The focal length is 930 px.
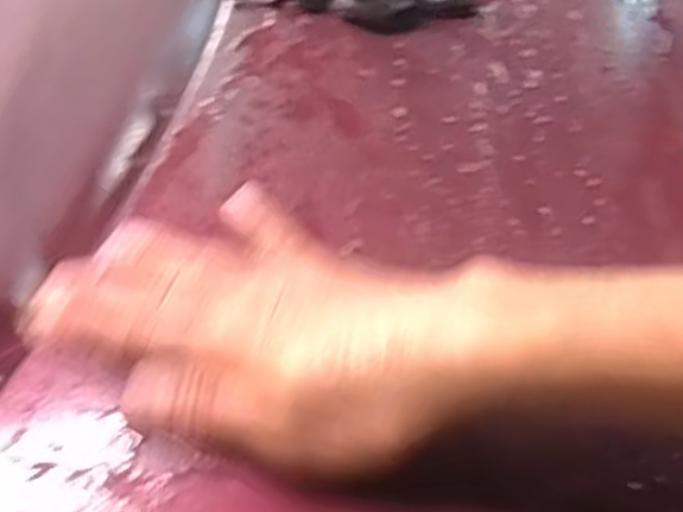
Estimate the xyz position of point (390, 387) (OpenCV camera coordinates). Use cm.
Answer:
(1.9, 5.1, 35.2)

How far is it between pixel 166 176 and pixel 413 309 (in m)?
0.19

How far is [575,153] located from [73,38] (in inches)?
11.81

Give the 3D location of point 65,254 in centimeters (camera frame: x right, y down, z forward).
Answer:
(-13.2, 0.0, 44.2)

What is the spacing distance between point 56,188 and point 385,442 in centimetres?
22.4

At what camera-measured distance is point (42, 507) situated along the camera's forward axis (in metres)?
0.35

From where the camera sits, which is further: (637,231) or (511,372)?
(637,231)

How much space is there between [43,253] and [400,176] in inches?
7.91

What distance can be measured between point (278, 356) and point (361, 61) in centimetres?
30.1

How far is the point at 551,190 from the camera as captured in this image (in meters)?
0.53

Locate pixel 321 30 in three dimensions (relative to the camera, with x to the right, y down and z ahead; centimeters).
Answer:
(-1.4, -15.3, 64.1)

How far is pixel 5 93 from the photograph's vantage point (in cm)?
48.5

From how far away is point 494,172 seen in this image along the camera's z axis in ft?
1.76

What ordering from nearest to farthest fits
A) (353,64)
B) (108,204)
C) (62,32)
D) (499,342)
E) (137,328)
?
(499,342) → (137,328) → (108,204) → (62,32) → (353,64)

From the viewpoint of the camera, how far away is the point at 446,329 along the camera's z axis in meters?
0.36

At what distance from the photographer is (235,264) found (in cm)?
42.9

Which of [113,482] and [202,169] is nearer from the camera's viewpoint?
[113,482]

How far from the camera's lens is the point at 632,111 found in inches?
22.96

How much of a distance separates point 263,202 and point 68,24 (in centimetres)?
17.7

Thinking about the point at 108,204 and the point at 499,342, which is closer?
the point at 499,342

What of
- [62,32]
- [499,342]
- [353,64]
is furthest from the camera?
[353,64]

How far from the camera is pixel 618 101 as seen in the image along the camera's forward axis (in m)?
0.59

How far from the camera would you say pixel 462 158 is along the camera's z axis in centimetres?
54.4
